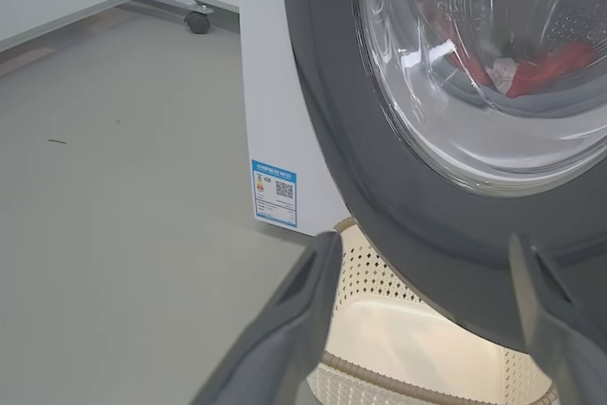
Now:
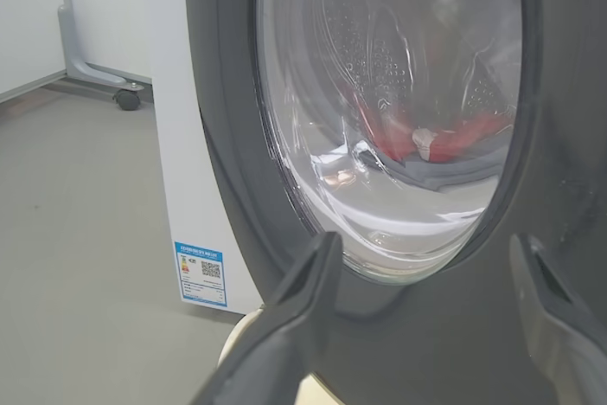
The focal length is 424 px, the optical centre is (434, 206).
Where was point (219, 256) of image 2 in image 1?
[293, 177]
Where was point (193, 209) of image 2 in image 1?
[271, 129]
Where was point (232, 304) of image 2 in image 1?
[301, 225]
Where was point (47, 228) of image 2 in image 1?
[129, 142]
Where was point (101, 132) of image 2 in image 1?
[174, 54]
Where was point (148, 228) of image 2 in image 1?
[221, 148]
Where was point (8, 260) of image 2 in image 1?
[95, 170]
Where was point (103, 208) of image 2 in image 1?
[179, 126]
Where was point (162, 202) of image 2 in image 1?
[234, 125]
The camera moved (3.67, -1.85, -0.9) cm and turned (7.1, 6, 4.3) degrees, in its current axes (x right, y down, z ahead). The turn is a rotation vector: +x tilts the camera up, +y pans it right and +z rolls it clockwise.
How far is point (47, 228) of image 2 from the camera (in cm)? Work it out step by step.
Same point in image 1: (129, 142)
Lens distortion: too large to triangulate
Estimated depth ≈ 71.1 cm
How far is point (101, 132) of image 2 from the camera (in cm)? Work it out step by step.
Same point in image 1: (174, 54)
Lens distortion: too large to triangulate
Estimated depth ≈ 100.6 cm
